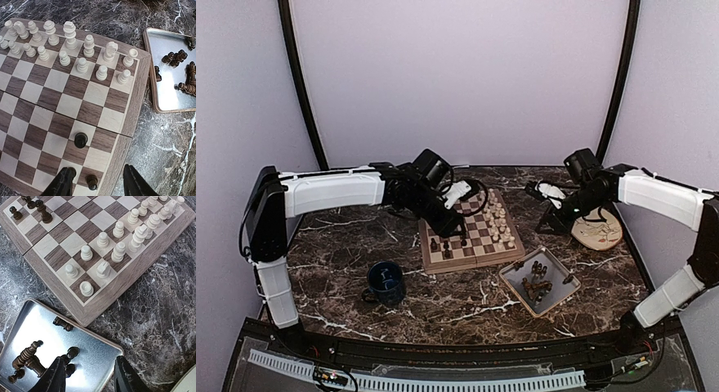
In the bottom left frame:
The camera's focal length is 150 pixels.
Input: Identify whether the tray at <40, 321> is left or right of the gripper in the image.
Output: Left.
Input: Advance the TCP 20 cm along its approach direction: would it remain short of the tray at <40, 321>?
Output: No.
